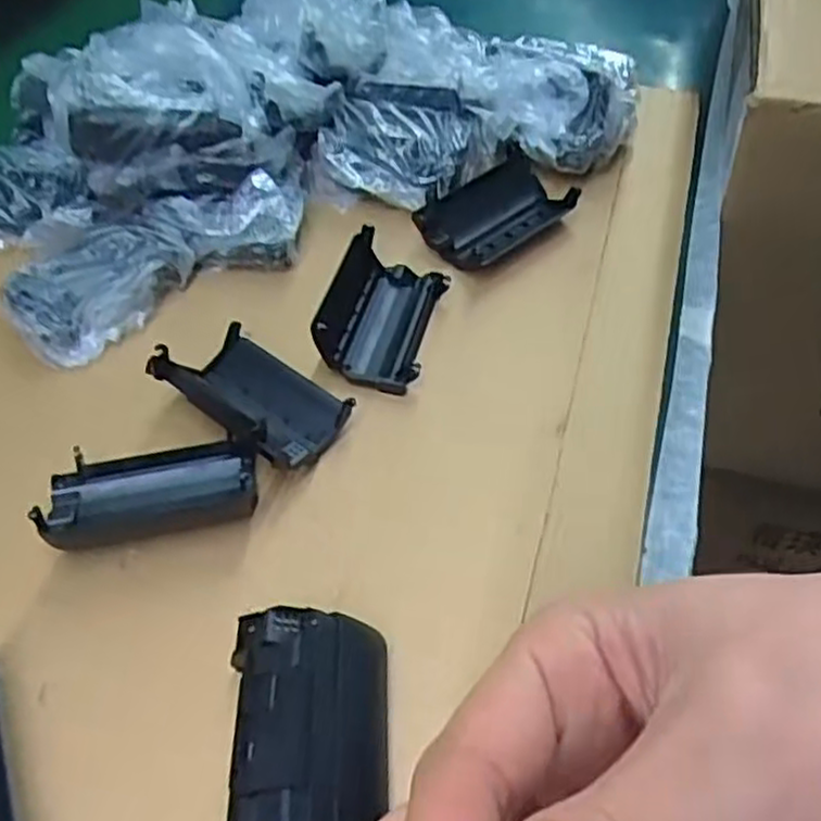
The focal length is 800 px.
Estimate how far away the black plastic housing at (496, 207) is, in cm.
39.4
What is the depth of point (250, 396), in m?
0.299
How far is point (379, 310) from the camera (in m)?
0.334
